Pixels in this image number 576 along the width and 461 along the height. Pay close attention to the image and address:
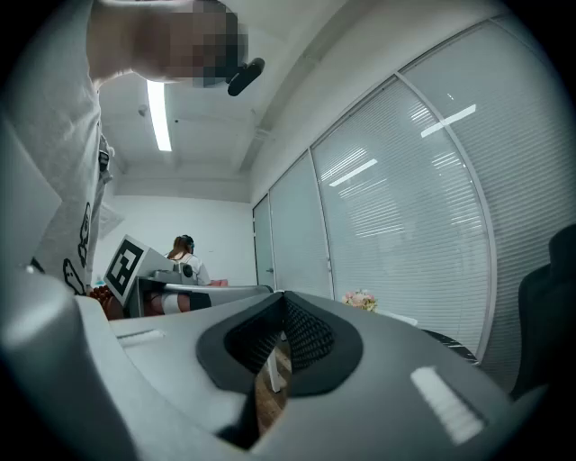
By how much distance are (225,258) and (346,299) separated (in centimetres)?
251.0

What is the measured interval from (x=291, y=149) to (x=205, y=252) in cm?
236.4

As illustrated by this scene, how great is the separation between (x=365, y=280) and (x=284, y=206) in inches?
51.25

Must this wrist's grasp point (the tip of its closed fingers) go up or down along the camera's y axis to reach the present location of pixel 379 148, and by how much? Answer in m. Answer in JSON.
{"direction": "up", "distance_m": 0.598}

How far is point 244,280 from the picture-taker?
2.60 m

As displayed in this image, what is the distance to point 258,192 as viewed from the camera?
261.7 cm

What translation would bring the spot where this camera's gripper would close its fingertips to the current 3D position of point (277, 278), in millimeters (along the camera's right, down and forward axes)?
(-130, 723, 1835)

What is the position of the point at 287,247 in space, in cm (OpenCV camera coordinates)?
(0.8, 26.6, 172.8)

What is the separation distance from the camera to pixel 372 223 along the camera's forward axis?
84.4cm

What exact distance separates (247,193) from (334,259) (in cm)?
260.5

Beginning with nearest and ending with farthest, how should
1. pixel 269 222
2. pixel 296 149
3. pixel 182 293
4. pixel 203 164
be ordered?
pixel 182 293 < pixel 296 149 < pixel 269 222 < pixel 203 164

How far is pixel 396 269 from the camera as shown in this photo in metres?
0.69

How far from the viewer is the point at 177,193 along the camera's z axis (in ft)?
7.78

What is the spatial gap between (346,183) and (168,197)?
3.19m

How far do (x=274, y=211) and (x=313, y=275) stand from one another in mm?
1136

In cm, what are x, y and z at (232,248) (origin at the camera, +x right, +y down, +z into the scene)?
(-110.5, 44.2, 264.9)

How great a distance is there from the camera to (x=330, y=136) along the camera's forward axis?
113.9cm

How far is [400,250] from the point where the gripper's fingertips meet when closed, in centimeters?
90.3

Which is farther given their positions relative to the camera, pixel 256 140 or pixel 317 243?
pixel 256 140

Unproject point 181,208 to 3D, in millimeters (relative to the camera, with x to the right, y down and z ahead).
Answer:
(-2143, -365, 2354)

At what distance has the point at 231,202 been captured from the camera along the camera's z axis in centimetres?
285.9

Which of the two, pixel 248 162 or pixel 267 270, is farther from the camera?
pixel 248 162

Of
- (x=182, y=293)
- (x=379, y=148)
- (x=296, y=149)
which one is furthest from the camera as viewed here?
(x=296, y=149)

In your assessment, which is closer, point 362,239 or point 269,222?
point 362,239

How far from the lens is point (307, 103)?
54.31 inches

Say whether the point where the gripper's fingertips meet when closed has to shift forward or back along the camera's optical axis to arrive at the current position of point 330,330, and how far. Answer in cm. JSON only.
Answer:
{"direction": "back", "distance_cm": 4.4}

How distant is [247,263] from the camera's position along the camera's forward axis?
2.72 metres
